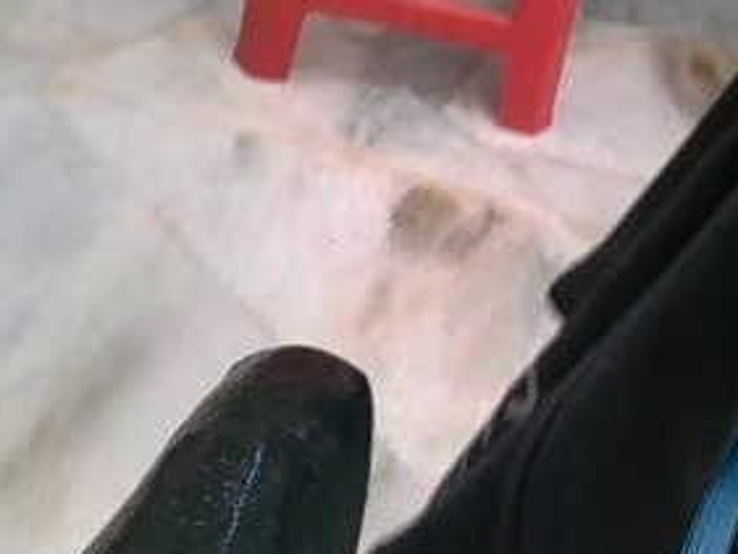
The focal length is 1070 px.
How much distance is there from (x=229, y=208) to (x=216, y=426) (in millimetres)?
954

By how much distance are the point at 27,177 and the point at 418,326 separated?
1.219 ft

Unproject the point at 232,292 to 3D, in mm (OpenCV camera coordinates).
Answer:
(-118, 15, 976)

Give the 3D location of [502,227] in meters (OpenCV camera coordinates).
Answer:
(0.137, -0.050, 1.076)

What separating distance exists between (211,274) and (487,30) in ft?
1.185

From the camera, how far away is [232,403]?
0.085 m

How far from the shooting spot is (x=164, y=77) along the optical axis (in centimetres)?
109.8

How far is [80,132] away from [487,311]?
0.412 m

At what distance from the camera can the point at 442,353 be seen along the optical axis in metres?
0.982

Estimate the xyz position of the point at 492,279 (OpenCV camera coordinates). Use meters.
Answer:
(0.122, 0.003, 1.037)

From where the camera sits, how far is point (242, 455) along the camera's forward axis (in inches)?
2.96

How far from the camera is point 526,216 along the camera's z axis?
1.089 metres

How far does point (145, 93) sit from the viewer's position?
3.552 feet

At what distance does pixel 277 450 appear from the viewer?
76 mm

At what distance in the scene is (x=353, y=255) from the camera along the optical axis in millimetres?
1021

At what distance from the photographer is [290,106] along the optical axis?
1108 millimetres
